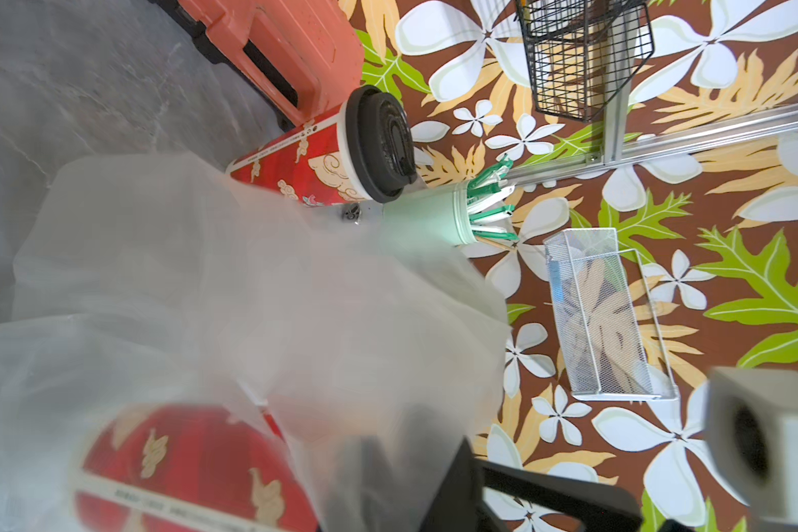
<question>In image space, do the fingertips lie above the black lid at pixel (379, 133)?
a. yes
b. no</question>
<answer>b. no</answer>
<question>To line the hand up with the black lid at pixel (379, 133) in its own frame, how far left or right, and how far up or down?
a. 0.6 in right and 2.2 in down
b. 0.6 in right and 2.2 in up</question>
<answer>b. 0.6 in right and 2.2 in up</answer>
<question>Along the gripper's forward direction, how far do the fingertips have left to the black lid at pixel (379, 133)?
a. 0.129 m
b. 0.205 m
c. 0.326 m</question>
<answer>b. 0.205 m</answer>
